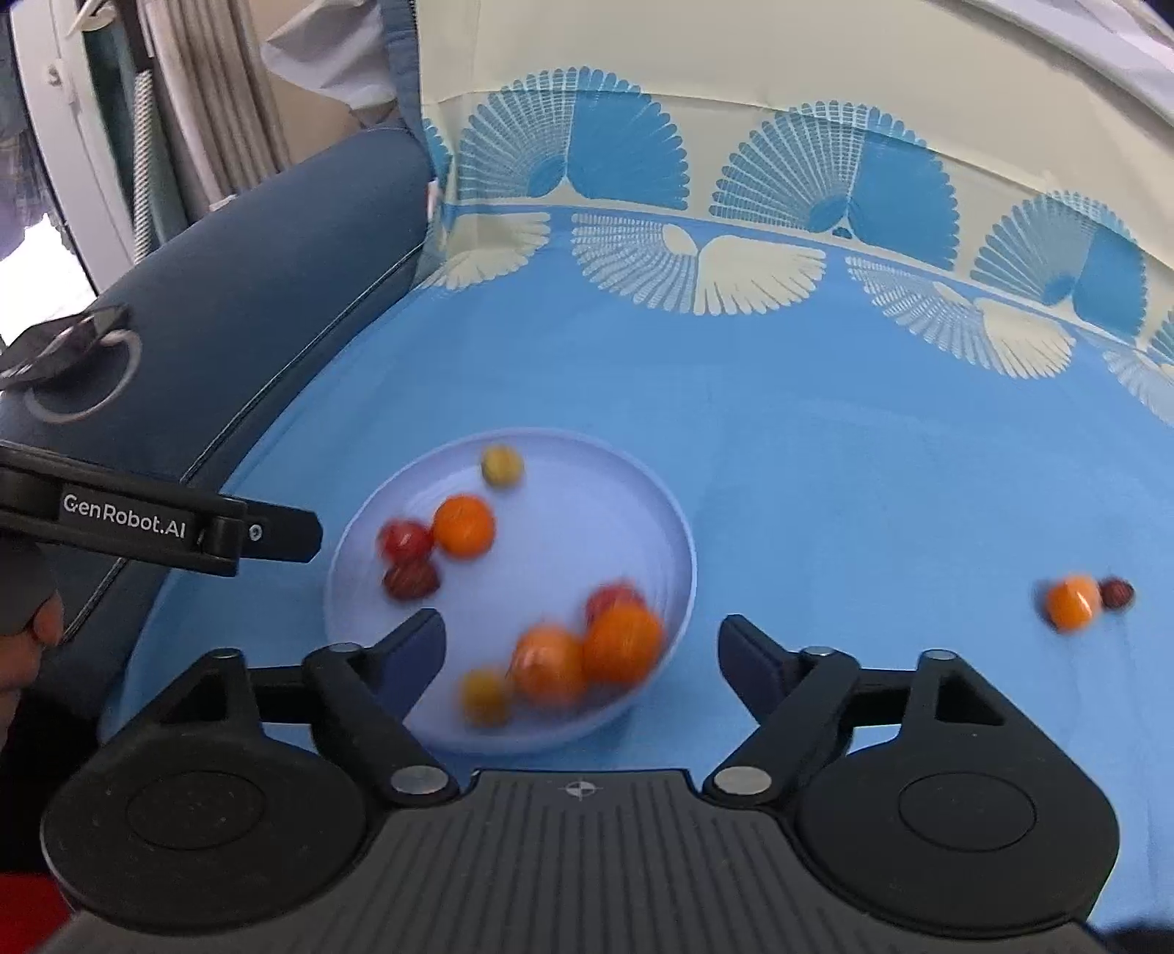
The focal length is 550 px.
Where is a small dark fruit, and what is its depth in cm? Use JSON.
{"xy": [409, 581], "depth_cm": 28.7}
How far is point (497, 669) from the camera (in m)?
0.264
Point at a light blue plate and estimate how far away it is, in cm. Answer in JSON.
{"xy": [588, 518], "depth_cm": 31.8}
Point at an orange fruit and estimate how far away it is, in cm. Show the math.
Pixel: (462, 525)
Endpoints: (463, 494), (463, 558)
Size in the image = 558 - 494 = 64 px
Actual size ~ 3.6 cm
Depth = focal length * actual size / size in the image = 550 * 3.6 / 64 = 30.9 cm
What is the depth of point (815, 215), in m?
0.491
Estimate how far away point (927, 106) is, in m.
0.370
